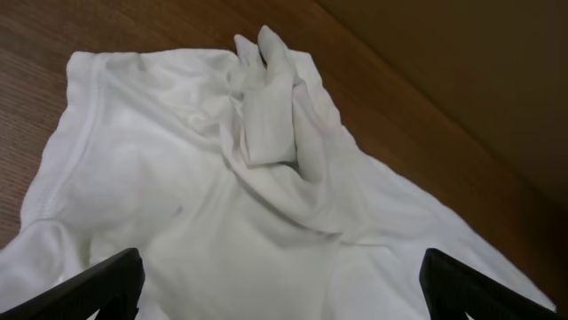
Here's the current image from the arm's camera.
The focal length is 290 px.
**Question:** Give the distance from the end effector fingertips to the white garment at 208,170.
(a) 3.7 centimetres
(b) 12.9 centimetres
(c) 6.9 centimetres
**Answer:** b

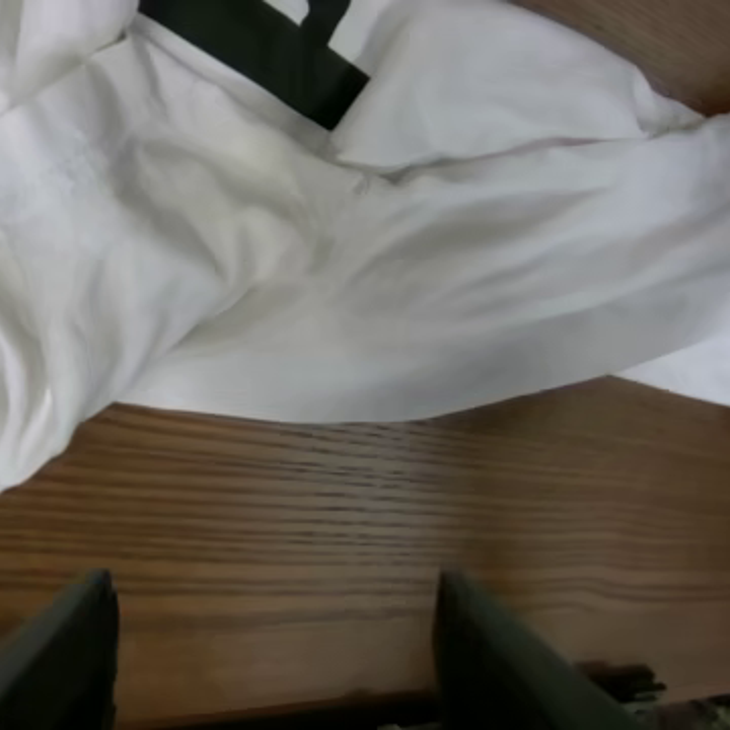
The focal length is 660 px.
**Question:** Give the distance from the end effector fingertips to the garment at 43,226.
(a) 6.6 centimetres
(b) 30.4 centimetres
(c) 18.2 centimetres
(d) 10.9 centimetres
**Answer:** d

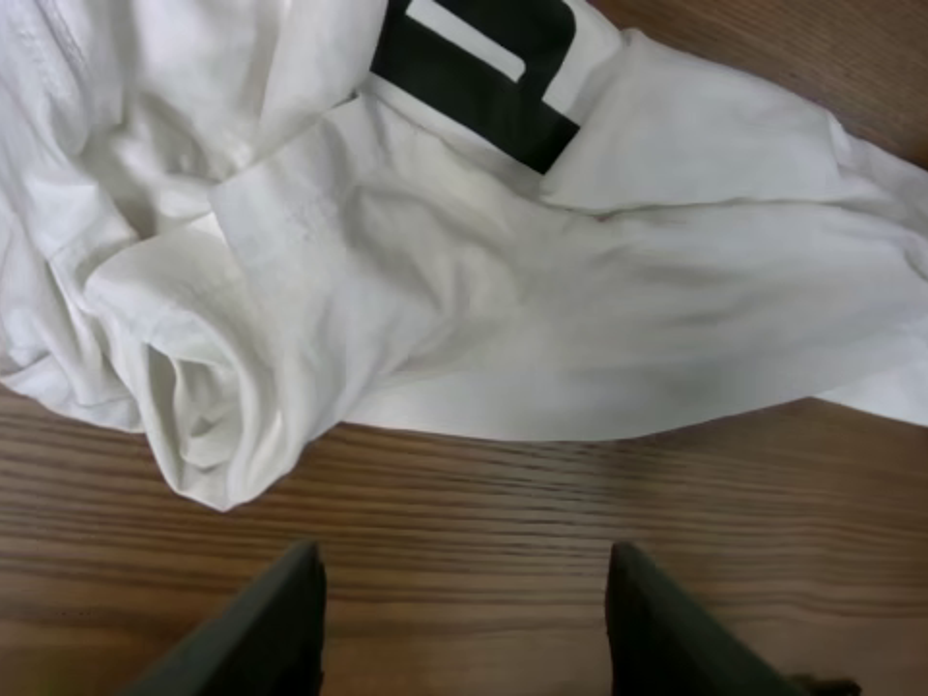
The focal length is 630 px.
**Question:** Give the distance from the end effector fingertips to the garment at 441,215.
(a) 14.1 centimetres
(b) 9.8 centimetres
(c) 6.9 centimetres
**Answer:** a

